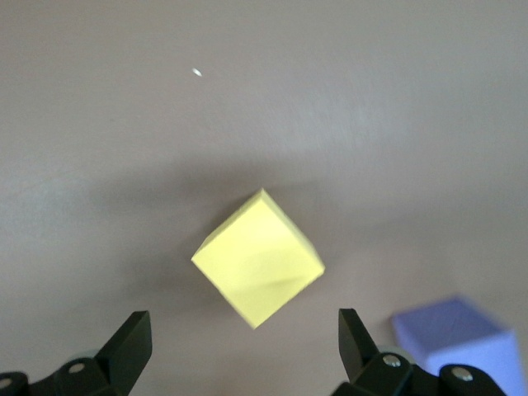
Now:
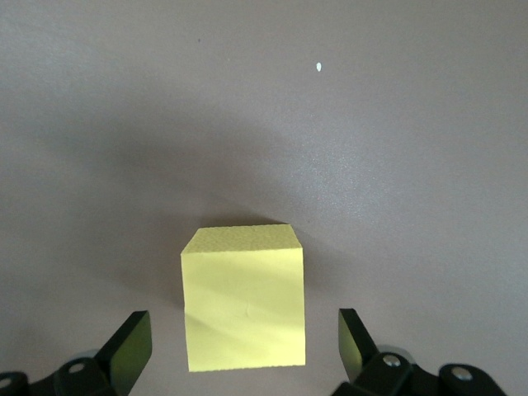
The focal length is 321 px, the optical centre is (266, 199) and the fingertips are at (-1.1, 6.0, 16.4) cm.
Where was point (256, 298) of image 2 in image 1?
[259, 253]
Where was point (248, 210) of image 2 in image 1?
[229, 200]
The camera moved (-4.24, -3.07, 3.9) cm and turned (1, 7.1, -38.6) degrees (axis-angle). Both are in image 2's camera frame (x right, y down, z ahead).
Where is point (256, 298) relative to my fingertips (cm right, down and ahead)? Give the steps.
In image 1: (259, 253)
Lens distortion: small
Without the rotation = (259, 253) rotated by (-1, -7.1, 38.6) degrees = (187, 230)
Parallax in x = 187 - 256 = -69 px
Pixels from centre = 187 - 266 = -79 px
Depth = (focal length * move right - pixels from centre * move ahead) / parallax = (321 * (-4.24) - (-79) * 3.9) / (-69) = (-1361.04 - (-308.1)) / (-69) = -1052.94 / (-69) = 15.3 cm
Right of the camera = (x - centre x) * depth / focal length = (256 - 266) * 15.3 / 321 = -0.5 cm
Down from the camera = (y - centre y) * depth / focal length = (298 - 199) * 15.3 / 321 = 4.7 cm
From the fingertips = (right, down, depth) - fingertips = (-0.5, 4.7, 15.3) - (-1.1, 6.0, 16.4) = (0.6, -1.3, -1.1) cm
Between the fingers? maybe
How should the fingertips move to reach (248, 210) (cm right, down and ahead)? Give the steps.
In image 1: (229, 200)
Lens distortion: small
Without the rotation = (229, 200) rotated by (-1, -7.1, 38.6) degrees = (197, 168)
Parallax in x = 197 - 248 = -51 px
Pixels from centre = 197 - 266 = -69 px
Depth = (focal length * move right - pixels from centre * move ahead) / parallax = (321 * (-4.24) - (-69) * 3.9) / (-51) = (-1361.04 - (-269.1)) / (-51) = -1091.94 / (-51) = 21.4 cm
Right of the camera = (x - centre x) * depth / focal length = (248 - 266) * 21.4 / 321 = -1.2 cm
Down from the camera = (y - centre y) * depth / focal length = (210 - 199) * 21.4 / 321 = 0.7 cm
From the fingertips = (right, down, depth) - fingertips = (-1.2, 0.7, 21.4) - (-1.1, 6.0, 16.4) = (-0.1, -5.3, 5.0) cm
Between the fingers? no
